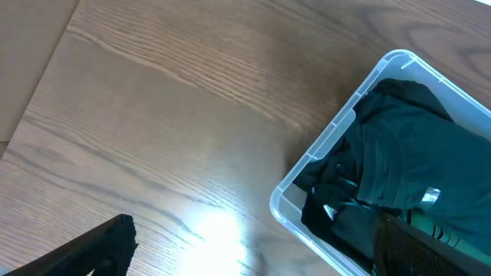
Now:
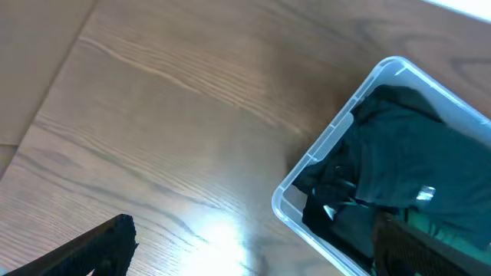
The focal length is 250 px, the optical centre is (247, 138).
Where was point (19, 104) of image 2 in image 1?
[7, 98]
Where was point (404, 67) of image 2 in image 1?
[411, 60]
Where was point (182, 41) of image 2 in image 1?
[177, 31]
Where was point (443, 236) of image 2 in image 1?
[447, 239]
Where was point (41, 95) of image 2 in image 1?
[29, 89]
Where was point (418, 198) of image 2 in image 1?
[423, 200]
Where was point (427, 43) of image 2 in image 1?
[435, 33]
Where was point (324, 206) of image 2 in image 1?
[325, 206]
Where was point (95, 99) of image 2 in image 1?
[86, 93]
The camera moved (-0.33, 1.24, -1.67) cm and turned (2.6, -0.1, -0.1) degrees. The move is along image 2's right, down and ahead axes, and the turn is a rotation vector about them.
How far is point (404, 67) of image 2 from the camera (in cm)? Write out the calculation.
Match in image 1: (411, 60)
Lens distortion: small
Corrected for the turn = (411, 60) rotated by (-2.6, 0.1, 0.1) degrees = (410, 72)
Parallax in x = 410 − 404 = 6 px, too small to triangulate
Depth ≈ 35.6 cm
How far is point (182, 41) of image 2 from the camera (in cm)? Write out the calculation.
Match in image 1: (177, 31)
Lens distortion: small
Corrected for the turn = (177, 31) rotated by (-2.6, 0.1, 0.1) degrees = (179, 44)
Parallax in x = 179 − 182 = -3 px, too small to triangulate
Depth ≈ 50.3 cm
